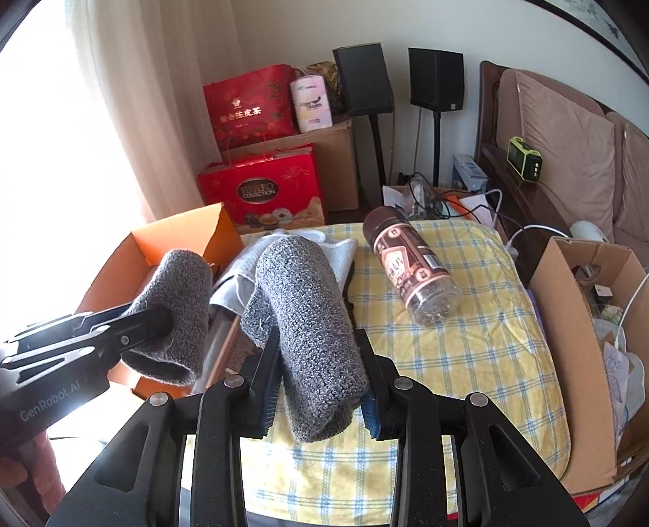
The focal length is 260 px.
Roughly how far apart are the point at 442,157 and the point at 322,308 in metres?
1.07

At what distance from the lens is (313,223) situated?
0.69 m

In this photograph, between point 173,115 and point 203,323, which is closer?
point 203,323

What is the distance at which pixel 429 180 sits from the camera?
3.174ft

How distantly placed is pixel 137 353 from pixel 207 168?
63.3 centimetres

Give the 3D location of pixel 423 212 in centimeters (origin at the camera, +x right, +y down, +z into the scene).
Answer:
(25.4, -13.1, 61.4)

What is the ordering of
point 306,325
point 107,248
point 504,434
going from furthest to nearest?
point 107,248 > point 306,325 > point 504,434

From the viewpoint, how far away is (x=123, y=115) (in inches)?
11.46

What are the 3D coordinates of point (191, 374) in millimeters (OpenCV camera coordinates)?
(-81, 67, 129)

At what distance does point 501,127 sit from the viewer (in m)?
0.67

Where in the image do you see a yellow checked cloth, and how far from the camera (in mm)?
[469,365], 217 mm

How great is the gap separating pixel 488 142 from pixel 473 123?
0.330ft

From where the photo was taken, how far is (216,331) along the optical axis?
0.23 meters

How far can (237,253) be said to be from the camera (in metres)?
0.38

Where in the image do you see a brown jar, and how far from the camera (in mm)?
(411, 266), 255 mm

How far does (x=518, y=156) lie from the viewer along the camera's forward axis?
1.656ft

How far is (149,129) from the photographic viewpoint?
0.36 m

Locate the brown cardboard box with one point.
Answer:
[573, 324]

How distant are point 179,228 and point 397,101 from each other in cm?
83.8

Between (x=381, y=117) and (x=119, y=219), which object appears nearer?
(x=119, y=219)
